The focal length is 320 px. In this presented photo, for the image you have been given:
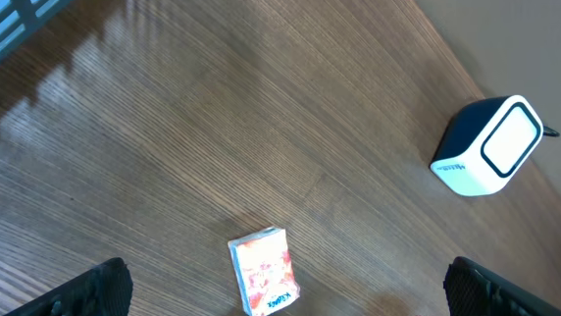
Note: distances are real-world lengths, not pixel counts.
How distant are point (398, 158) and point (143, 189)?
0.999ft

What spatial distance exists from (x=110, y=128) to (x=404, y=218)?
1.156 feet

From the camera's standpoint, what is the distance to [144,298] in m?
0.277

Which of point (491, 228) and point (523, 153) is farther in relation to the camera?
point (491, 228)

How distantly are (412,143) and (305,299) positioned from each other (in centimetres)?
24.3

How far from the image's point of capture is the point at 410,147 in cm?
42.2

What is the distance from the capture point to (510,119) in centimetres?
38.6

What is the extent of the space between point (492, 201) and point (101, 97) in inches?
21.72

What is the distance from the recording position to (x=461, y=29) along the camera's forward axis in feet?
1.472

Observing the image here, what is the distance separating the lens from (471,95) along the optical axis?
48.3 cm

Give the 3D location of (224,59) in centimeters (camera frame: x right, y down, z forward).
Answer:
(-5.5, -9.7, 31.8)

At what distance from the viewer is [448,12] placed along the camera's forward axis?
1.437ft

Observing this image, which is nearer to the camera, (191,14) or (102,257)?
(102,257)

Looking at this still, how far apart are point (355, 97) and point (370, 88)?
0.089 feet

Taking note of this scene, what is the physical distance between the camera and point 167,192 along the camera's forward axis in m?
0.289

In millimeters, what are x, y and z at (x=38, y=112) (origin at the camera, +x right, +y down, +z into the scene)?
(-188, -35, 252)

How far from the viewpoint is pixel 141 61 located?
285 mm

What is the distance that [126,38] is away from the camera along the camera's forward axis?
0.281 m

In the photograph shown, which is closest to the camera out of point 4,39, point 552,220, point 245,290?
point 4,39

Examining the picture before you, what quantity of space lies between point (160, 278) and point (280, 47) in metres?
0.257

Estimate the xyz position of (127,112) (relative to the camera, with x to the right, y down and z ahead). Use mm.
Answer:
(-132, -39, 278)

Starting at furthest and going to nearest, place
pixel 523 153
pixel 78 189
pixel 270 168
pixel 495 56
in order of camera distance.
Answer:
pixel 495 56
pixel 523 153
pixel 270 168
pixel 78 189

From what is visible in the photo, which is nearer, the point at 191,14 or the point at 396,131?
the point at 191,14
